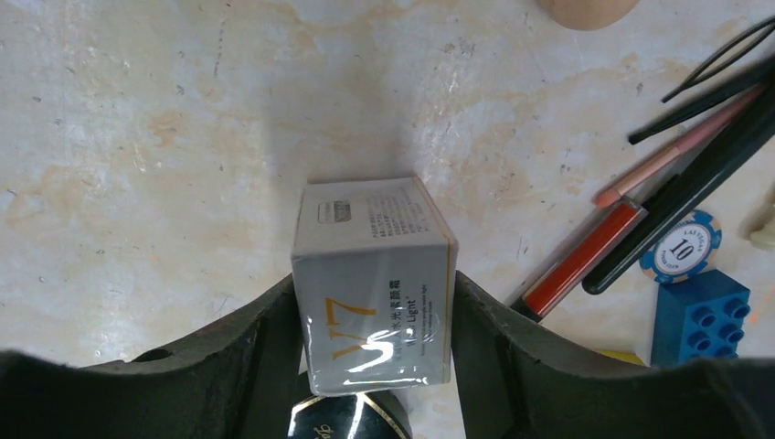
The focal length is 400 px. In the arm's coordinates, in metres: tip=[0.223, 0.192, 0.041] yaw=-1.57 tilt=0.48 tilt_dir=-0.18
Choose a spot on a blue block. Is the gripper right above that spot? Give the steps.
Blue block: pixel (703, 308)
Spot straight below the gripper: (377, 276)
Error right in the picture ≈ 0.159 m
Error up in the picture ≈ -0.033 m
Picture right, in the arm's axes = (cos(yaw), sin(yaw)) = (cos(-1.57), sin(-1.57)) = (0.001, -1.000)
Picture up, in the arm's axes = (-sin(yaw), cos(yaw)) = (1.000, 0.001)
Move = error right × picture right + error up × picture up = 0.159 × (0.001, -1.000) + (-0.033) × (1.000, 0.001) = (-0.033, -0.159) m
Target = tip + move = (0.223, 0.192) + (-0.033, -0.159) = (0.190, 0.033) m
Distance to move = √((-0.033)² + (-0.159)²) = 0.162 m
Lined up (within 0.02 m)? 0.162 ≥ 0.02, so no
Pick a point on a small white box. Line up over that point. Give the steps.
Small white box: pixel (375, 246)
Spot straight below the gripper: (377, 276)
Error right in the picture ≈ -0.003 m
Error up in the picture ≈ 0.028 m
Picture right, in the arm's axes = (cos(yaw), sin(yaw)) = (cos(-1.57), sin(-1.57)) = (0.001, -1.000)
Picture up, in the arm's axes = (-sin(yaw), cos(yaw)) = (1.000, 0.001)
Move = error right × picture right + error up × picture up = -0.003 × (0.001, -1.000) + 0.028 × (1.000, 0.001) = (0.028, 0.003) m
Target = tip + move = (0.223, 0.192) + (0.028, 0.003) = (0.251, 0.195) m
Distance to move = √(0.028² + 0.003²) = 0.028 m
Lined up before the move (within 0.02 m)? 0.028 ≥ 0.02, so no
